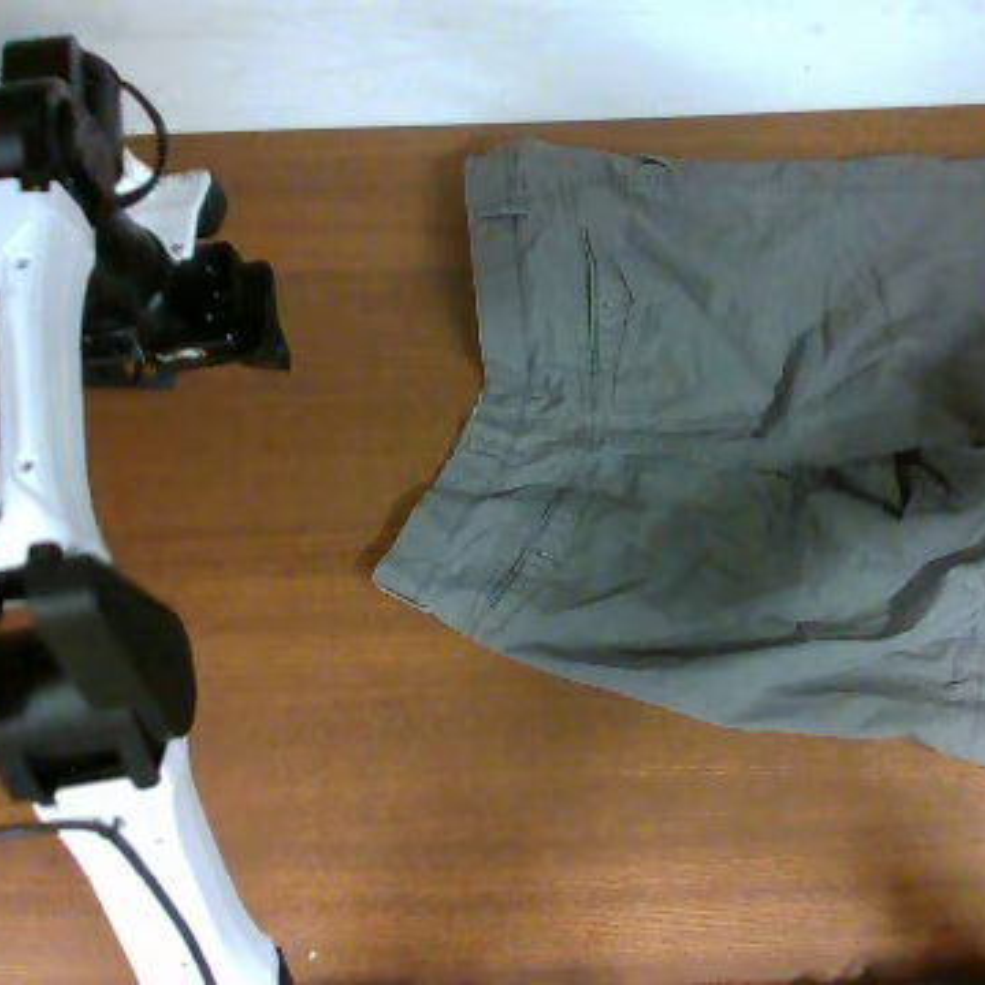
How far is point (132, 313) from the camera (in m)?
0.688
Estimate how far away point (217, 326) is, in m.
0.721
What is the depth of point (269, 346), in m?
0.740
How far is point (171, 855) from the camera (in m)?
0.599
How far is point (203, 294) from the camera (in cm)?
72.9
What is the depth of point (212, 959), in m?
0.637
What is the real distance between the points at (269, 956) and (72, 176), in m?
0.425
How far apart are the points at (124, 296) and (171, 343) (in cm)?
5.3
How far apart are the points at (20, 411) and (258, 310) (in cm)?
23.8
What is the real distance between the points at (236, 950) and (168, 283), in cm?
36.5
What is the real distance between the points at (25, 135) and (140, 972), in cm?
41.2
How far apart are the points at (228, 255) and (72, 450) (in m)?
0.228
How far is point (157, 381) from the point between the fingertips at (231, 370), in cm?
4.7
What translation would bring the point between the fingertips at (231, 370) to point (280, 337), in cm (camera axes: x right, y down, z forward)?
3.9, -1.9, -2.5
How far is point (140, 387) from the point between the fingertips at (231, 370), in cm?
6.1
